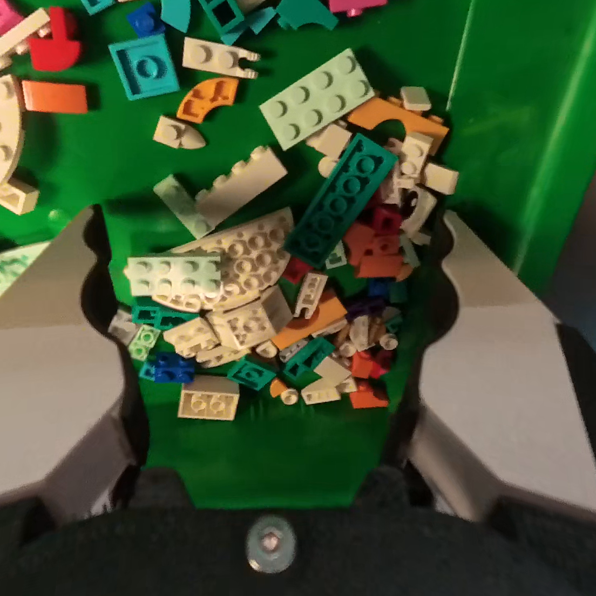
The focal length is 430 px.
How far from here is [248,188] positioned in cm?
14.0

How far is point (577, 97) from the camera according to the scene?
0.10 meters

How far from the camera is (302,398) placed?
0.686 ft

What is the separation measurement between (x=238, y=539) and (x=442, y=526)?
2.4 centimetres

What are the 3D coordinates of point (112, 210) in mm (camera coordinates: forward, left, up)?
(144, 65, 31)

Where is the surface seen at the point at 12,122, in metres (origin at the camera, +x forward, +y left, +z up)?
(0.116, 0.083, 0.051)

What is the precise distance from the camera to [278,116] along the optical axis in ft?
0.42

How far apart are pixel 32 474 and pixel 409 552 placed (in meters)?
0.05

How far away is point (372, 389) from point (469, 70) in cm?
13.7

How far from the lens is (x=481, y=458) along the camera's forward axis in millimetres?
68

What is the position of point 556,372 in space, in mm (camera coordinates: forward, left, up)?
(81, -45, -12)

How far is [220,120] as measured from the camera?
133mm

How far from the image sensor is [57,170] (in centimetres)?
13.3

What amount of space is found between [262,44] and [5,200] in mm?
93

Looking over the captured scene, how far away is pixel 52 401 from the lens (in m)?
0.07

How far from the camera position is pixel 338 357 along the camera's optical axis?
0.637 feet
